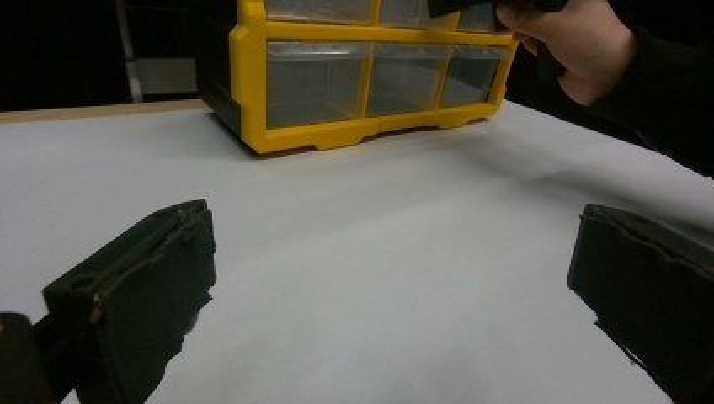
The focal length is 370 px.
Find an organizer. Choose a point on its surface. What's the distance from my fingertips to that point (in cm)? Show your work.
Where the fingertips would meet: pixel (388, 226), depth ≈ 11.4 cm
Organizer: pixel (325, 73), depth ≈ 35.7 cm
Forward = object depth − fingertip depth = 35.7 − 11.4 = 24.3 cm
Right of the fingertips ≈ -4.0 cm
Down from the fingertips ≈ -13.4 cm
Distance = √(forward² + right² + down²) = √(24.3² + (-4.0)² + (-13.4)²) = 28.0 cm
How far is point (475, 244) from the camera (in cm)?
28.0
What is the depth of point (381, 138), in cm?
43.4
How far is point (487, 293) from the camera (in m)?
0.236
